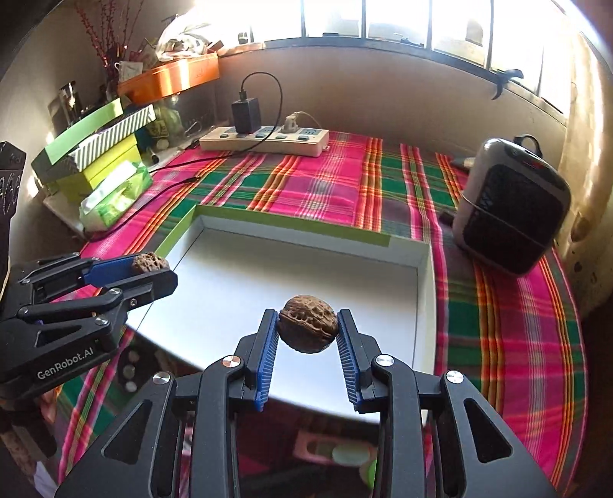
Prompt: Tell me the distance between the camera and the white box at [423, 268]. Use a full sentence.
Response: Looking through the camera, the white box at [423, 268] is about 0.19m away.

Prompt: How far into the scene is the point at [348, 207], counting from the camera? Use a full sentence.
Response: Seen from the camera, the point at [348, 207] lies at a depth of 0.27m.

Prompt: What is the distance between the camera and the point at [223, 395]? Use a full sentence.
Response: The distance between the lens and the point at [223, 395] is 0.06m.

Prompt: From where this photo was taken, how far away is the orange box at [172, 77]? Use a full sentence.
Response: The scene depth at the orange box at [172, 77] is 0.33m.

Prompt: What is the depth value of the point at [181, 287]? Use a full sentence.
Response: The range from the camera to the point at [181, 287] is 0.21m.

